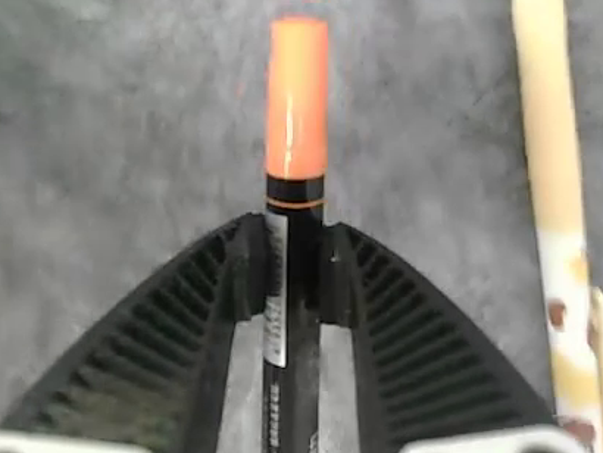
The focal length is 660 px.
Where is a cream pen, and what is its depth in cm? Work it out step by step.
Position in the image: (553, 162)
Opposite edges: (532, 205), (582, 199)
Size in the image = sqrt((582 - 532)^2 + (205 - 199)^2) = 50 px
Physical size: about 1.1 cm
Distance from the camera = focal length * physical size / size in the image = 660 * 1.1 / 50 = 14.5 cm
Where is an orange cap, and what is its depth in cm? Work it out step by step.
Position in the image: (297, 96)
Opposite edges: (296, 16), (296, 180)
Size in the image = 180 - 16 = 164 px
Physical size: about 2.9 cm
Distance from the camera = focal length * physical size / size in the image = 660 * 2.9 / 164 = 11.7 cm
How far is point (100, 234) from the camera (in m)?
0.156
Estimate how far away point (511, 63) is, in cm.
15.4
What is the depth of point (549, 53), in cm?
14.5
